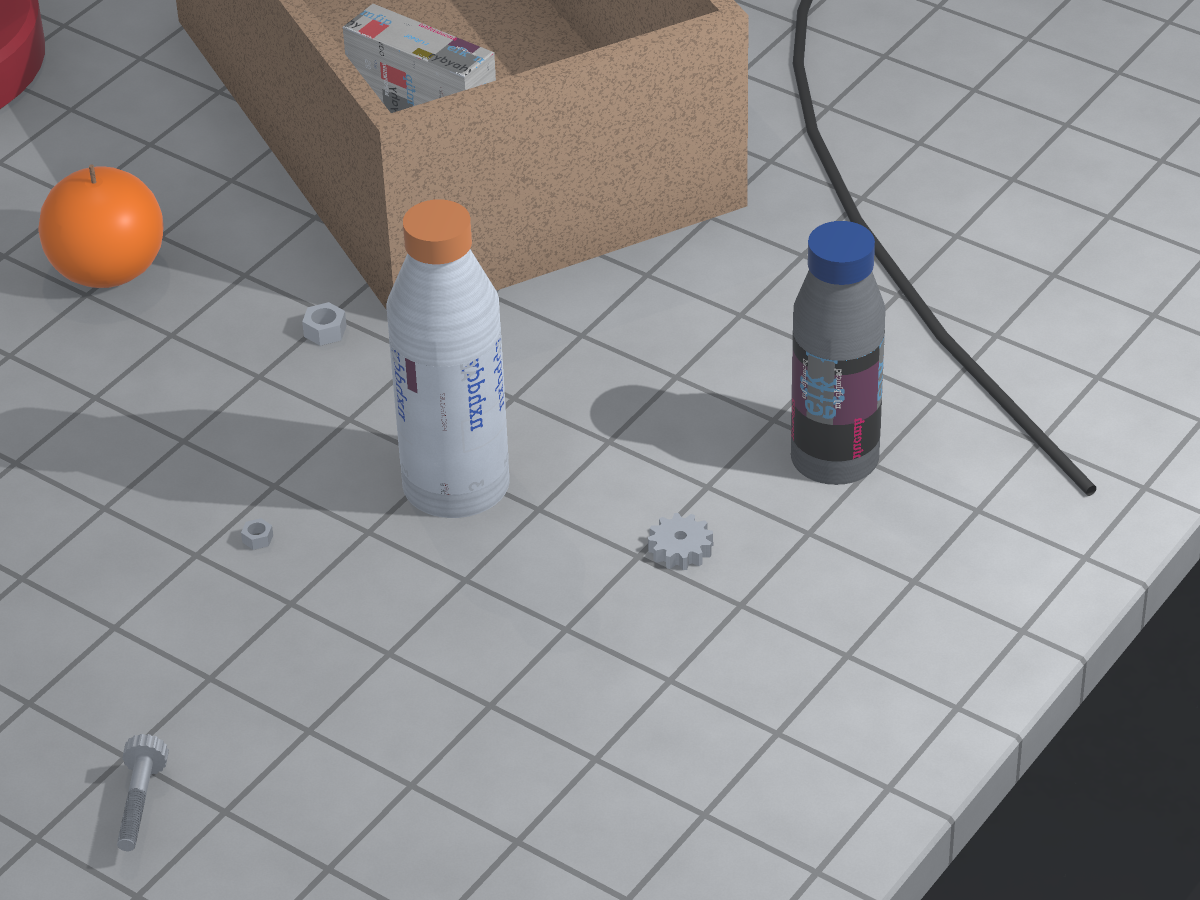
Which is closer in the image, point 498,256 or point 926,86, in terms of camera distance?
point 498,256

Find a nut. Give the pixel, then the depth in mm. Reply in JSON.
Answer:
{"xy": [324, 323], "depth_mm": 1664}

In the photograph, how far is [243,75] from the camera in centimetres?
177.4

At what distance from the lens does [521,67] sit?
1817mm

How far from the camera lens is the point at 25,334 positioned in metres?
1.664

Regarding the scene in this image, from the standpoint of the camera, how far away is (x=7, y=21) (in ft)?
5.926

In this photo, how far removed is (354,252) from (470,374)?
0.211 metres

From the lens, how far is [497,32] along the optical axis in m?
1.842

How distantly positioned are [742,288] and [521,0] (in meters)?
0.280

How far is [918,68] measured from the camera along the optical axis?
5.945 ft

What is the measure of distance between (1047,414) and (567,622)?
10.53 inches

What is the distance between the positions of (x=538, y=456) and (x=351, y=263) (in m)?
0.179

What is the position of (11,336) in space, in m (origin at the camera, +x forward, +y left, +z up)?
(1.663, 0.295, 0.057)

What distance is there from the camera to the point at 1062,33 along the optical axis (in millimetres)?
1833

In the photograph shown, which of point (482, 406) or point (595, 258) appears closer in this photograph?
point (482, 406)

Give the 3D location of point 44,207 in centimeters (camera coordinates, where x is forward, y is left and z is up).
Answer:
(166.6, 27.9, 12.2)

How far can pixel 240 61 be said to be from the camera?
5.809 feet

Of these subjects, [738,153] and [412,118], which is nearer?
[412,118]
